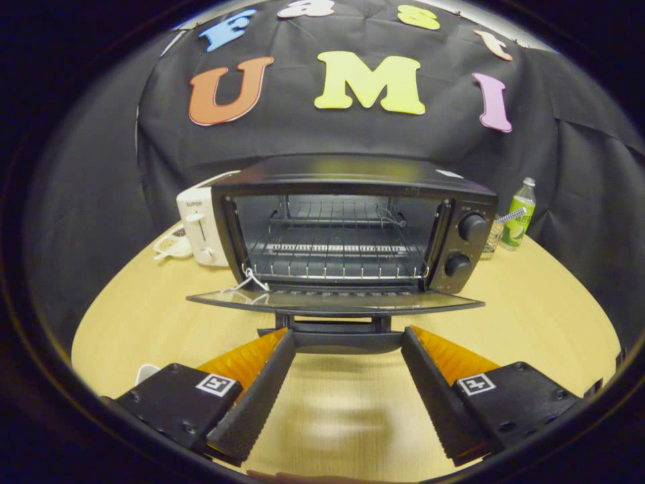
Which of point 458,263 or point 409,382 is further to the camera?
point 458,263

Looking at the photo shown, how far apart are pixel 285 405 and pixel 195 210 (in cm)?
34.0

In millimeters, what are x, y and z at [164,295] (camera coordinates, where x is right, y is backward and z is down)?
(-285, -304, 101)

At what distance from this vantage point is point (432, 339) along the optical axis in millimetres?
110

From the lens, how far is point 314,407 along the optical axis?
0.518 ft

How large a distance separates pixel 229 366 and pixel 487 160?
89.4 cm

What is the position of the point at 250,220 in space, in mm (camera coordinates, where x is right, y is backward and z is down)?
(-100, -292, -34)

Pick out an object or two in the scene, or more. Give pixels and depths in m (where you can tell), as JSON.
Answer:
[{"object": "wire rack", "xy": [338, 251]}, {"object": "toaster oven", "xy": [351, 228]}, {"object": "small white dish", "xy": [173, 245], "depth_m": 0.439}, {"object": "white toaster", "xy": [200, 226], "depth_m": 0.334}, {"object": "green bottle", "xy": [519, 215], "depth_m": 0.289}]

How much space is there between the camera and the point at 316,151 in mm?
602

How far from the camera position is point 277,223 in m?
0.40

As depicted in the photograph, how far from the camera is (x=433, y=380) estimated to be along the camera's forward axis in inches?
2.87

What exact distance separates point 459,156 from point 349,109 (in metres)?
0.40

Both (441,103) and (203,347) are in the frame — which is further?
(441,103)

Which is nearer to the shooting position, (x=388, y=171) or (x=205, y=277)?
(x=388, y=171)

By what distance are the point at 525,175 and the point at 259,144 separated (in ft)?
3.33

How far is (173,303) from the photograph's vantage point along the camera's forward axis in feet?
0.95

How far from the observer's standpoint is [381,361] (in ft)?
0.68

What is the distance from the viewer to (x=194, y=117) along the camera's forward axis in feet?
1.80
